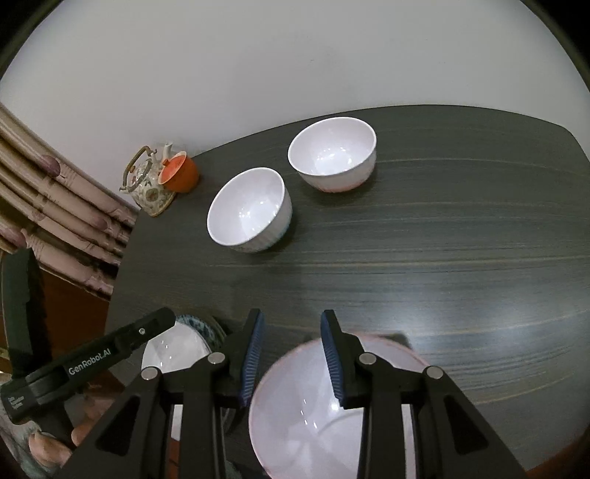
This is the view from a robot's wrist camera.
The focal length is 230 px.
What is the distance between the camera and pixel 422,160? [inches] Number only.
10.0
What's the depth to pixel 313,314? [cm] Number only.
23.7
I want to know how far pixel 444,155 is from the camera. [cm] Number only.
24.2
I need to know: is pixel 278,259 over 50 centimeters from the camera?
no
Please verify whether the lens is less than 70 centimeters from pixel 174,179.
yes
